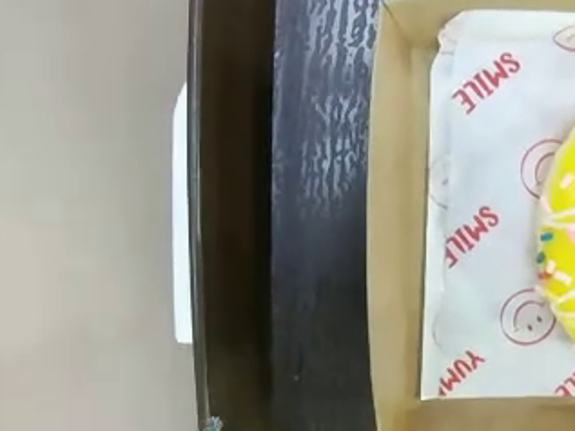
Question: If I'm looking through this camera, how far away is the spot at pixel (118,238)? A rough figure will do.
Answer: Approximately 0.42 m.

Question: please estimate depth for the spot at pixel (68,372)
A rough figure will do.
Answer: Approximately 0.45 m.

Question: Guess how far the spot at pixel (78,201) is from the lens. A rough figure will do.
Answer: Approximately 0.42 m.

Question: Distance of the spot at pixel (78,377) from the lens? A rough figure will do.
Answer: Approximately 0.45 m.

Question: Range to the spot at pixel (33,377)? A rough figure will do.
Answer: Approximately 0.45 m.

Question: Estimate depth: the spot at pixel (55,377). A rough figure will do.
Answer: Approximately 0.45 m.

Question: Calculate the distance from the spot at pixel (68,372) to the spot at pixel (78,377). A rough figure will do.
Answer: Approximately 0.01 m.

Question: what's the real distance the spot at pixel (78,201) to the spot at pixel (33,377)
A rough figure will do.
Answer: Approximately 0.14 m.

